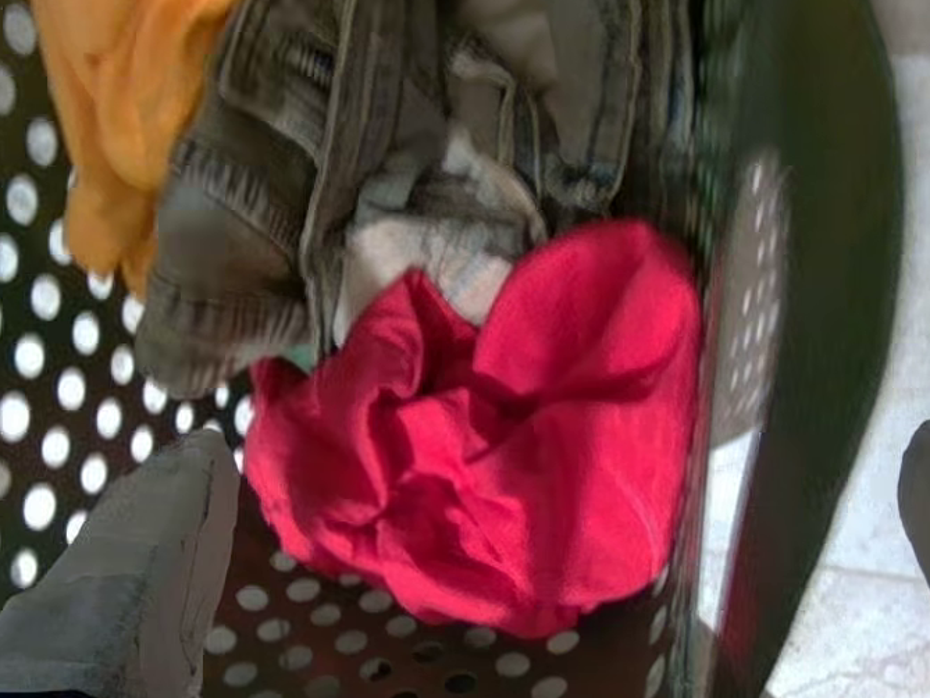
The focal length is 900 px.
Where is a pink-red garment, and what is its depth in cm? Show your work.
Location: (465, 465)
Endpoints: (265, 509), (694, 396)
Span in the image = √((694 - 265)² + (509 - 396)²) = 444 px
Physical span ≈ 17.7 cm
Depth = focal length · physical span / span in the image = 900 · 17.7 / 444 = 35.9 cm
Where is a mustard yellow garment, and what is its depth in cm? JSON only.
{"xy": [131, 38], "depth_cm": 31.0}
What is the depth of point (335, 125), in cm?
32.2
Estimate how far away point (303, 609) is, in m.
0.405
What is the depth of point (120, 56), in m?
0.314
